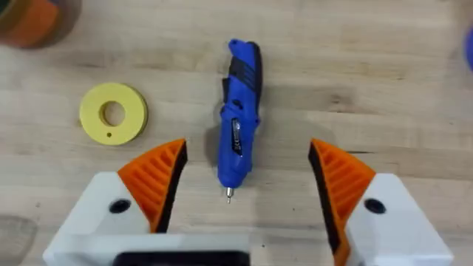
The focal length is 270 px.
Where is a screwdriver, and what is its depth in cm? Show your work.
Pixel: (240, 117)
Edges: (233, 188), (245, 41)
Apparent span = √((245 − 233)² + (188 − 41)²) = 147 px
Actual span ≈ 20.0 cm
Depth = focal length × actual span ÷ apparent span = 270 × 20.0 ÷ 147 = 36.7 cm
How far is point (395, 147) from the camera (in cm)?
41.3
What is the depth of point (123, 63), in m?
0.39
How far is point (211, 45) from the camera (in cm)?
39.9
